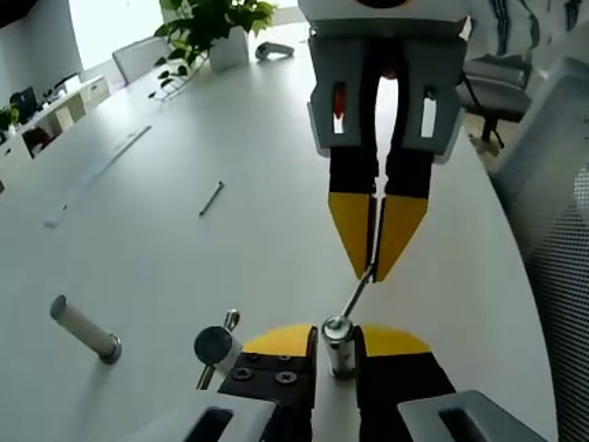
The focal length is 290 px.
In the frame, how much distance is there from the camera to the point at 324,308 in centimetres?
19.4

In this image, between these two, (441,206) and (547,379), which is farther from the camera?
(441,206)

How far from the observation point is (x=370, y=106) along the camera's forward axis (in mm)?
134

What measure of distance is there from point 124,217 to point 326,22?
313 millimetres

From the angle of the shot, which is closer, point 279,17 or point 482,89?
point 482,89

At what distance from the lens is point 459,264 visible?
19.5 cm

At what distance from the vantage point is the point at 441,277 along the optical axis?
0.628ft

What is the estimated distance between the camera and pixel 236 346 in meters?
0.121

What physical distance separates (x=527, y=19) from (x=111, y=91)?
4180 mm

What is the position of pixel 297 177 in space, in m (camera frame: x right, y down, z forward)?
(0.003, -0.046, 0.310)

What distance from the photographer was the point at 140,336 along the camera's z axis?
195mm

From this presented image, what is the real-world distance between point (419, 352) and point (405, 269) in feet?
0.428

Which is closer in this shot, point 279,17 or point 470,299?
point 470,299

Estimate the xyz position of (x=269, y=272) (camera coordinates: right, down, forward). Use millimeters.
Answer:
(-20, 40, 225)

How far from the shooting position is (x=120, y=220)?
0.310 m

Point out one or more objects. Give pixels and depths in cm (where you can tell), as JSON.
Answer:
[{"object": "short metal pin", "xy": [341, 346], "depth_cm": 12.0}, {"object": "loose cotter pin", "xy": [212, 199], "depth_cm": 30.5}, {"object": "thin cotter pin", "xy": [354, 297]}]

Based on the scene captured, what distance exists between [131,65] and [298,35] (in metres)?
0.961

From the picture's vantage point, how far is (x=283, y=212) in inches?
10.74
